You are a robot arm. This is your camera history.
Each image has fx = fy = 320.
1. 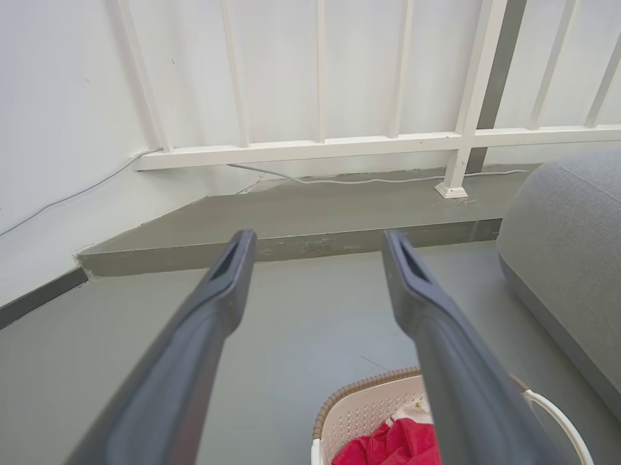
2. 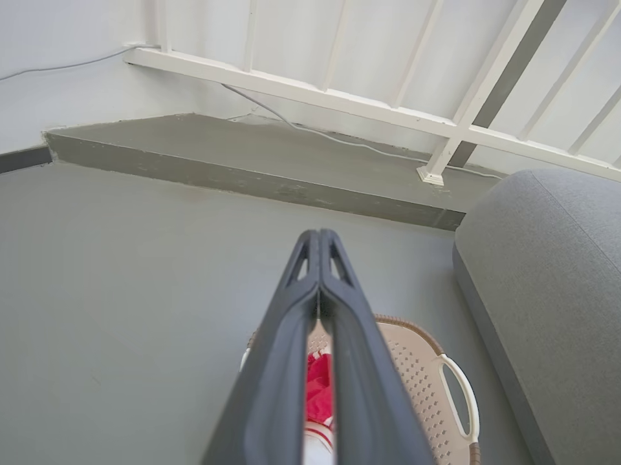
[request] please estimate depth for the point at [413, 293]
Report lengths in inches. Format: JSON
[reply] {"result_in": 28.2}
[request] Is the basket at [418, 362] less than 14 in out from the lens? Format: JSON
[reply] {"result": false}
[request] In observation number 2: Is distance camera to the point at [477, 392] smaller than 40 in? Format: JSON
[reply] {"result": true}
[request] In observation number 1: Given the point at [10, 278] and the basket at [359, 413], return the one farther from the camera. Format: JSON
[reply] {"result": "point at [10, 278]"}
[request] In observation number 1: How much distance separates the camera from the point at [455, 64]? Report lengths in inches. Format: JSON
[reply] {"result_in": 36.9}
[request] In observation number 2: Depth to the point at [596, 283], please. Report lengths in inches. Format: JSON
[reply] {"result_in": 16.4}
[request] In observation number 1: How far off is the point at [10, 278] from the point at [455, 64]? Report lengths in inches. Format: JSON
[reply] {"result_in": 50.1}
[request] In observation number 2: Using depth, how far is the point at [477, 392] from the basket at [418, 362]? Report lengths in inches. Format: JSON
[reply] {"result_in": 7.3}
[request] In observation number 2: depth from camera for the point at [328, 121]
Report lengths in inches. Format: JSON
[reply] {"result_in": 41.0}
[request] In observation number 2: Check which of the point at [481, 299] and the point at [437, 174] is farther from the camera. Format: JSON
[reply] {"result": "point at [437, 174]"}
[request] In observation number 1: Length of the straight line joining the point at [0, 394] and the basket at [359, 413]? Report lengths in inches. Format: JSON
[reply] {"result_in": 25.0}
